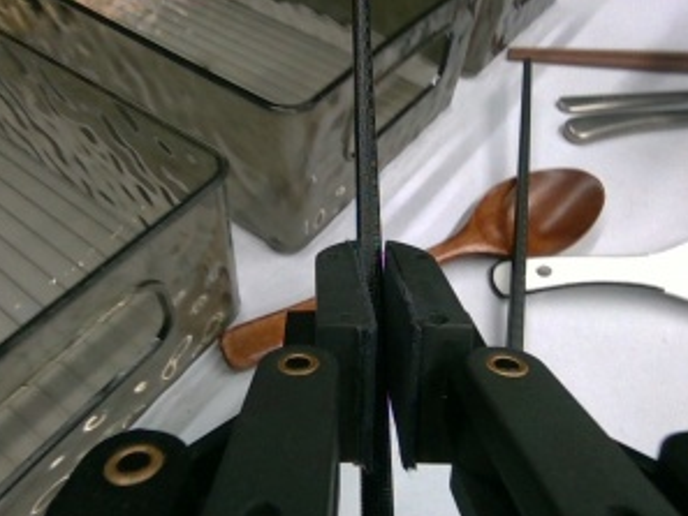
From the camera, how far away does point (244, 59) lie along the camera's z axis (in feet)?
1.00

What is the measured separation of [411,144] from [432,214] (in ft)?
0.16

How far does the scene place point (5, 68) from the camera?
7.51 inches

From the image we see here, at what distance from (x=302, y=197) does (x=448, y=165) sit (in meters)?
0.10

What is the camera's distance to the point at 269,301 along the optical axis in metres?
0.20

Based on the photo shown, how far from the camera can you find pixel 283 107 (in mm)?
158

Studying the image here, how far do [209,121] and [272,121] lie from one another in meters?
0.04

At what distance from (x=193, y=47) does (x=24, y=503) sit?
262 mm

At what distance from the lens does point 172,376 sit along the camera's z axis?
0.578ft

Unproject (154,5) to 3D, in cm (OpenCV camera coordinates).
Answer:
(-13.0, -17.2, 33.5)

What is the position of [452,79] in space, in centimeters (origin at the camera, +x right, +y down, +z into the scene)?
(5.8, -9.5, 26.9)

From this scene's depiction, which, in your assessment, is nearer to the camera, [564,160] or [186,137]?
[186,137]

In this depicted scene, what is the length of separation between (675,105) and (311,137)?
25.5cm

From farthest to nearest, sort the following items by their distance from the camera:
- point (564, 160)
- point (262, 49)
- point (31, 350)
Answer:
1. point (262, 49)
2. point (564, 160)
3. point (31, 350)

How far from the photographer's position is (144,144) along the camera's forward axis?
0.535ft

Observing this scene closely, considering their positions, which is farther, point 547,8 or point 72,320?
point 547,8

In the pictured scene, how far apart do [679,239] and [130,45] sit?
257 mm

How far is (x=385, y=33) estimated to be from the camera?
0.30 meters

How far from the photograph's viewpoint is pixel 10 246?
207 millimetres

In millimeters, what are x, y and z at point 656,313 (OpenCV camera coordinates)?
(133, 24, 217)

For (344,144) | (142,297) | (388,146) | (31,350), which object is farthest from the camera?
(388,146)

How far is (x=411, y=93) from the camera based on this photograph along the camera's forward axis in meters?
0.26

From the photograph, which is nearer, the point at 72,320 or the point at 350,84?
the point at 72,320
